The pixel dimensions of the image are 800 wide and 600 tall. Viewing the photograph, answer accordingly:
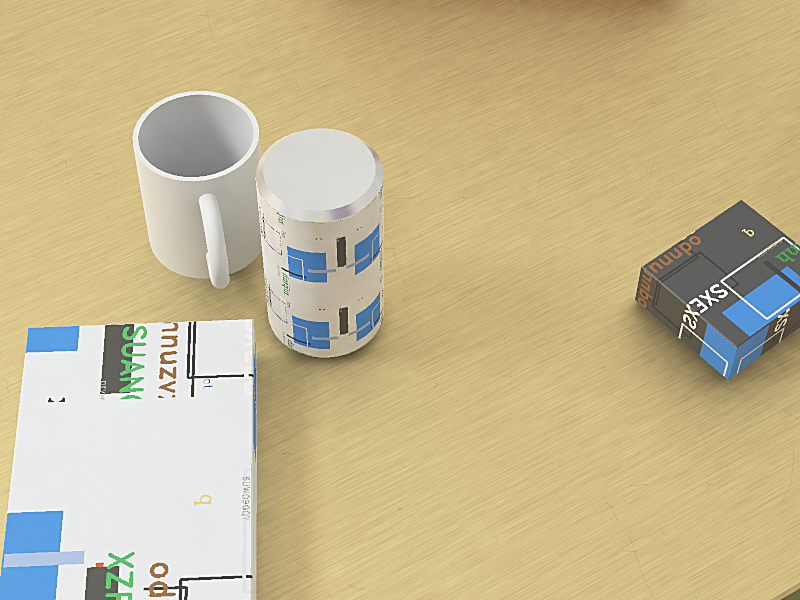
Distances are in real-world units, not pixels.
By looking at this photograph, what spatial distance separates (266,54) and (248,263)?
180 mm

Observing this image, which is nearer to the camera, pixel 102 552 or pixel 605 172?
pixel 102 552

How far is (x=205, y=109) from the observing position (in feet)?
3.09

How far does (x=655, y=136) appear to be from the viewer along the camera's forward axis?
1.03 metres

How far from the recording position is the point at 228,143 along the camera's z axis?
960 mm

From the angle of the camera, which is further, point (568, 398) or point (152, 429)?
point (568, 398)

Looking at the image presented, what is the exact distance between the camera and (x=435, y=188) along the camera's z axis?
100.2cm

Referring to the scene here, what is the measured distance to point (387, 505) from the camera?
33.87 inches

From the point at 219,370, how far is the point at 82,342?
0.253 ft

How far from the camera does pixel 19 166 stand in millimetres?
1011

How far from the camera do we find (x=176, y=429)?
84.9 centimetres

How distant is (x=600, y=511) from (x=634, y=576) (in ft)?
0.13

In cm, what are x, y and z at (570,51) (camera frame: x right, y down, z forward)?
(11.2, -16.3, 107.9)

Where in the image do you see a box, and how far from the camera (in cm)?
[727, 288], 91.4 cm

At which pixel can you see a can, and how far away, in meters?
(322, 240), 0.838 meters

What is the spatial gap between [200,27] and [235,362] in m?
0.31

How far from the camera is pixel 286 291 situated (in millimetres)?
880

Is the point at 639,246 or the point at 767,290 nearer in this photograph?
the point at 767,290

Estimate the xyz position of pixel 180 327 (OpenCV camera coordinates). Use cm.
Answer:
(-11.9, 1.5, 89.1)
